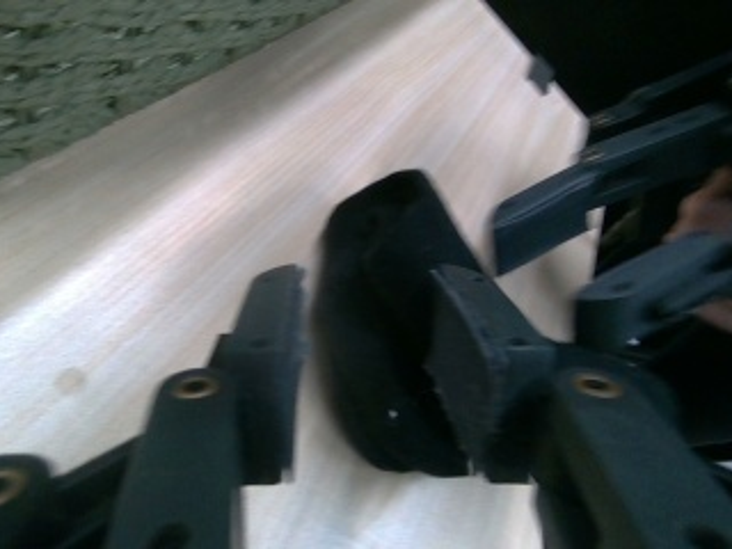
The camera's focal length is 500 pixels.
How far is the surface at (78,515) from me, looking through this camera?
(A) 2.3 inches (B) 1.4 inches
A
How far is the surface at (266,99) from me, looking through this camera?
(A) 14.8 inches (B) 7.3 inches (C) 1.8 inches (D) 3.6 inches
B
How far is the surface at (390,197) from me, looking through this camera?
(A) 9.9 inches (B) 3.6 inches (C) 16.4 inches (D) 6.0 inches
D
